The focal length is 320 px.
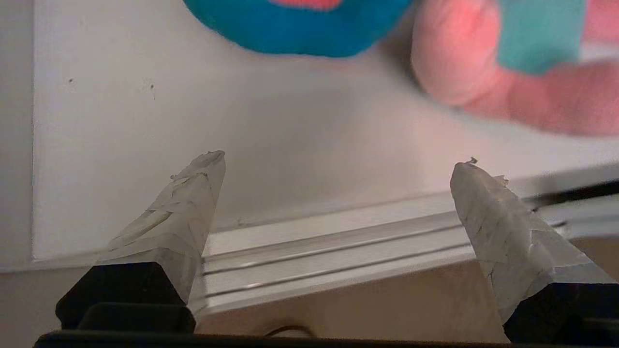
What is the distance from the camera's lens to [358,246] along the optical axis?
64.6cm

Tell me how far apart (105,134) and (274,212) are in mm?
121

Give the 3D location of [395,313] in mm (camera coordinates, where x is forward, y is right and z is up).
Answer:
(687, 187, -300)

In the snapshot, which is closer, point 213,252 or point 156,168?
point 156,168

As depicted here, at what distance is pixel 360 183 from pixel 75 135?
0.184m

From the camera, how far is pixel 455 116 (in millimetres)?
226

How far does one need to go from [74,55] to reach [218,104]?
103 millimetres

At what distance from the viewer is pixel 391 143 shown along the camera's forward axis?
0.216 m

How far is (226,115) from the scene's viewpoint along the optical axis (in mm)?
212

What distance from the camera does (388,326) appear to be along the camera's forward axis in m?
0.679

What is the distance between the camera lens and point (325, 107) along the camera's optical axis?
21.9cm

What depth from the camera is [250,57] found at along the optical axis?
0.740ft

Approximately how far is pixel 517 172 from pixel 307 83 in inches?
6.30

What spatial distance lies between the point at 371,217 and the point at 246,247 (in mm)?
262

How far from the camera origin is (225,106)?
0.213m

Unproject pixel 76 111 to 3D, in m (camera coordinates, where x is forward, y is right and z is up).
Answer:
(0.200, -0.151, 0.043)

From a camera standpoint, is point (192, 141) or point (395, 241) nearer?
point (192, 141)

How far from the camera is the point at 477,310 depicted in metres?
0.708

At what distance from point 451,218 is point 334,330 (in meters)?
0.350

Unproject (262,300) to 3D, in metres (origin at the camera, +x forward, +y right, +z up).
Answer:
(0.608, -0.094, -0.240)
